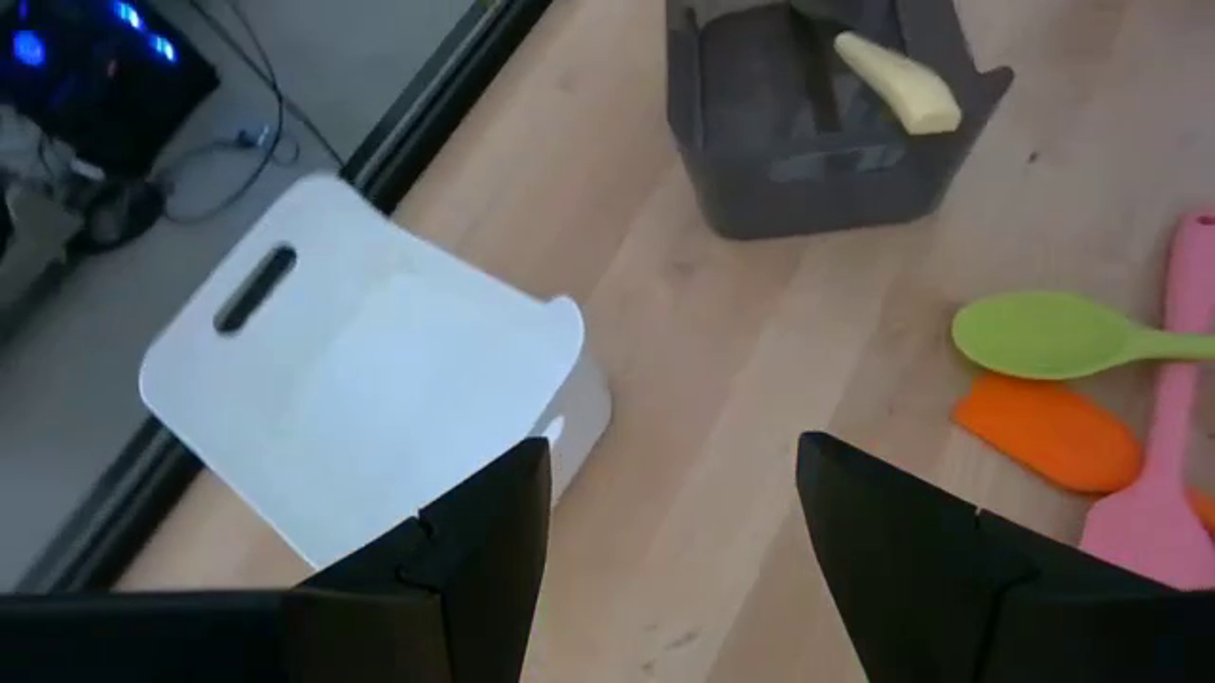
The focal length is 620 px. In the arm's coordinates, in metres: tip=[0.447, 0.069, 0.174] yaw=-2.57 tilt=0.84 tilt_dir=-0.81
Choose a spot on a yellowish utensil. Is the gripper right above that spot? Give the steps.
Yellowish utensil: at (902, 86)
Where the gripper would land: (721, 575)
Offset right in the image ≈ 0.087 m
Offset up in the image ≈ 0.165 m
Image right, in the arm's axes = (cos(yaw), sin(yaw)) = (cos(-2.57), sin(-2.57)) = (-0.841, -0.541)
Image up, in the arm's axes = (-sin(yaw), cos(yaw)) = (0.541, -0.841)
Move = offset right × image right + offset up × image up = 0.087 × (-0.841, -0.541) + 0.165 × (0.541, -0.841) = (0.016, -0.186) m
Goal = tip + move = (0.447, 0.069) + (0.016, -0.186) = (0.463, -0.117) m
Distance to move = √(0.016² + (-0.186)²) = 0.187 m
Lined up (within 0.02 m)? 0.187 ≥ 0.02, so no
